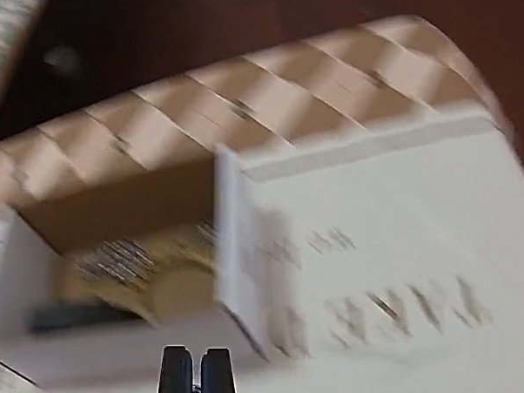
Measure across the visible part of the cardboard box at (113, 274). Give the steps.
Physical size ~ 13.7 cm
Opposite edges: (101, 186), (128, 376)
Apparent size = sqrt((128 - 101)**2 + (376 - 186)**2) = 192 px
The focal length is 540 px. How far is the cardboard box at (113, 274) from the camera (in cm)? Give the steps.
Distance from the camera = focal length * physical size / apparent size = 540 * 13.7 / 192 = 38.5 cm
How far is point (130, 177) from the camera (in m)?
0.370
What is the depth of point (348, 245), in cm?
35.0
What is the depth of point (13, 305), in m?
0.372
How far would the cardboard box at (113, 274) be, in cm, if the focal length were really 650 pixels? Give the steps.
Distance from the camera = focal length * physical size / apparent size = 650 * 13.7 / 192 = 46.4 cm
